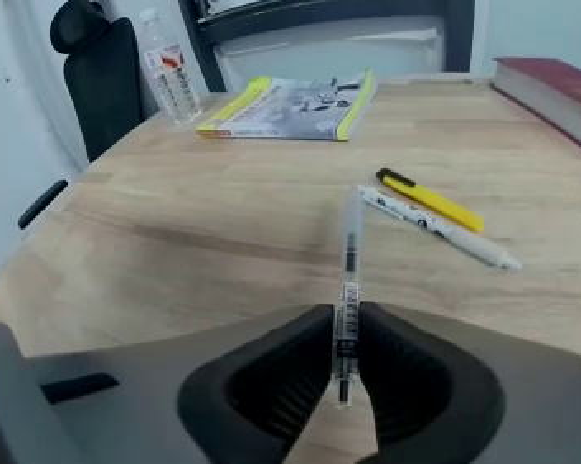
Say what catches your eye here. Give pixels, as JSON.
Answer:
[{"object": "thin clear pen", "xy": [349, 250]}]

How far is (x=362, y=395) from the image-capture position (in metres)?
0.139

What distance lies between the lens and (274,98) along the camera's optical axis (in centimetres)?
40.9

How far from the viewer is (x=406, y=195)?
20.1 cm

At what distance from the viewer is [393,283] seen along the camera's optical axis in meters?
0.157

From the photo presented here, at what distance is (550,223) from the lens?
0.132 m

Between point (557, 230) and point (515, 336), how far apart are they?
0.100 m

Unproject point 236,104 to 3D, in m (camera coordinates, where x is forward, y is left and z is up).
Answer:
(0.428, 0.108, 0.230)

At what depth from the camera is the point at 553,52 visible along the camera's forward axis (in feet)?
1.207

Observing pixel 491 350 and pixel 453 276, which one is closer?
pixel 491 350

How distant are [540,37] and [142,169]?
1103mm

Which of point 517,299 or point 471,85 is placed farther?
point 471,85

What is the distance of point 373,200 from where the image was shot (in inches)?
8.02

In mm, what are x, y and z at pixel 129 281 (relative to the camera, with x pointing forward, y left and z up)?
(229, 153, -50)

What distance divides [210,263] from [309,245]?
0.282 feet

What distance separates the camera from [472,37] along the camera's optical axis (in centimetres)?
42.9

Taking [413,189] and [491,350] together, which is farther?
[413,189]
